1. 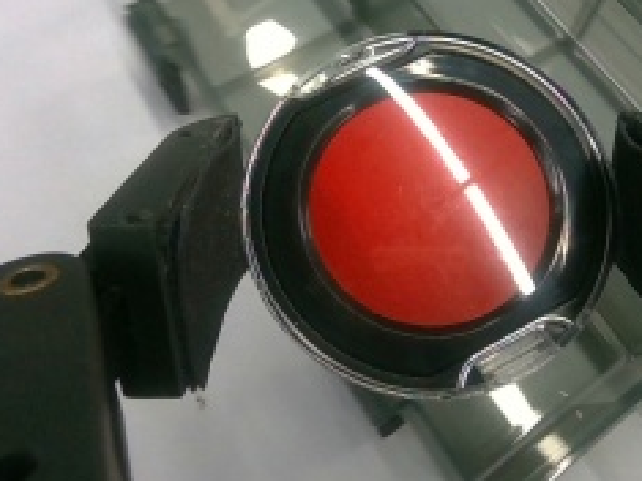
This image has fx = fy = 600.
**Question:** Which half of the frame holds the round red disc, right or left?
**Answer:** Right.

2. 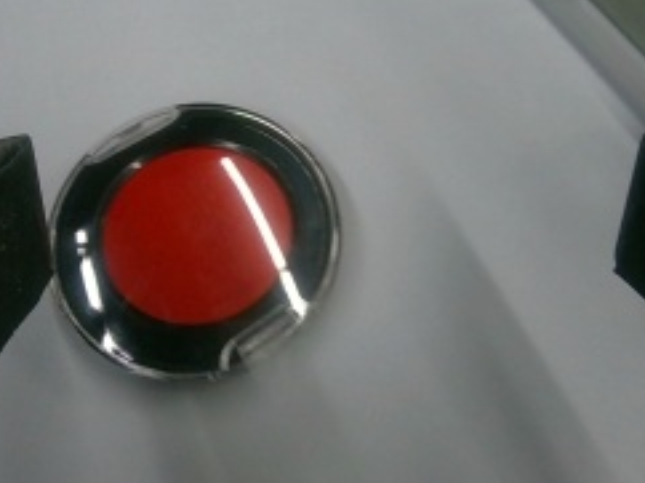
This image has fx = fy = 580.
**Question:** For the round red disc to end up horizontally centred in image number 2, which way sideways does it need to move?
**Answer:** Right.

